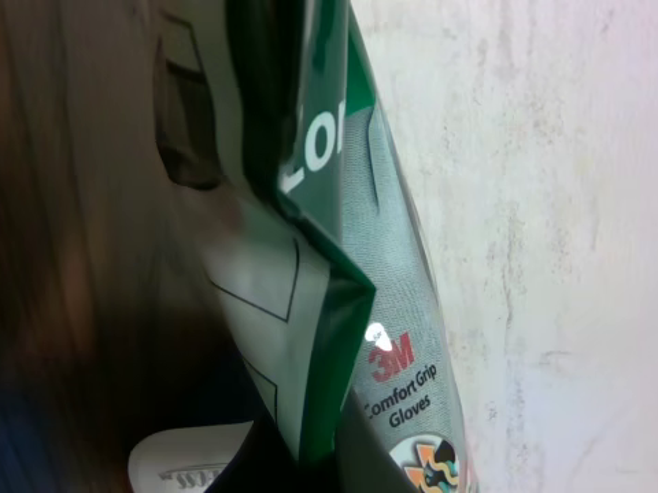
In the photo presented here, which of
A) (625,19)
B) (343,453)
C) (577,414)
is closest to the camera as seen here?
(343,453)

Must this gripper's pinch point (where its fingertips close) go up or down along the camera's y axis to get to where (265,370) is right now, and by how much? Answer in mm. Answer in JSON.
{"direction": "up", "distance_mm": 18}

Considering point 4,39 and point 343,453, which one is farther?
point 4,39

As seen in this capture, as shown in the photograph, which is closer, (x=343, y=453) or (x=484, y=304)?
(x=343, y=453)

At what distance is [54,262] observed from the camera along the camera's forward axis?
0.398 ft

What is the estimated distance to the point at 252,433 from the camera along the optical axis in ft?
0.22

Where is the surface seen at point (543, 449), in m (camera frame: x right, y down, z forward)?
(0.134, 0.128, 0.285)

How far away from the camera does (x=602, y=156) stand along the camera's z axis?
228mm

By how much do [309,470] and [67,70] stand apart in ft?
0.44

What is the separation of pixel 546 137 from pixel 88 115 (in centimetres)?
21.0

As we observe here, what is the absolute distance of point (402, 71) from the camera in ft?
0.77

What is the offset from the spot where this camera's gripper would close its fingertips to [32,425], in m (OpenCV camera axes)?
(-0.072, 0.013, 0.017)

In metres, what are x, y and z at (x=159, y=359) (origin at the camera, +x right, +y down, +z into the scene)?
(-0.064, 0.043, 0.165)

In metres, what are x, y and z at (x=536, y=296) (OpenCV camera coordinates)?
(0.117, 0.028, 0.256)

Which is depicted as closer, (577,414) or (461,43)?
(461,43)

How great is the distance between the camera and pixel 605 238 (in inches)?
9.44

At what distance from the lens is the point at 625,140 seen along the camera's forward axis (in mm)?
224

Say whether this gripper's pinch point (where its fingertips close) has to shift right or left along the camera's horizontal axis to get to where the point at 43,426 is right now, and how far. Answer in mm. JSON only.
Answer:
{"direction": "left", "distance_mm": 71}

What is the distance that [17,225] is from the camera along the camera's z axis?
11.1 centimetres

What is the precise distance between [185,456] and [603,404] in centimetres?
24.5

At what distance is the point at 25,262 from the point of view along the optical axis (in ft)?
0.37

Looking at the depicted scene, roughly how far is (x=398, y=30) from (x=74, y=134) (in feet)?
0.55

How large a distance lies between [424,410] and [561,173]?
18.3cm

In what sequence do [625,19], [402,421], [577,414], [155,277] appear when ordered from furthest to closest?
1. [577,414]
2. [625,19]
3. [155,277]
4. [402,421]

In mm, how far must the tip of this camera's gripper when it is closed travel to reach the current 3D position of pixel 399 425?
22

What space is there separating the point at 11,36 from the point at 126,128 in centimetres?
4.6

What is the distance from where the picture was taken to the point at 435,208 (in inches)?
9.93
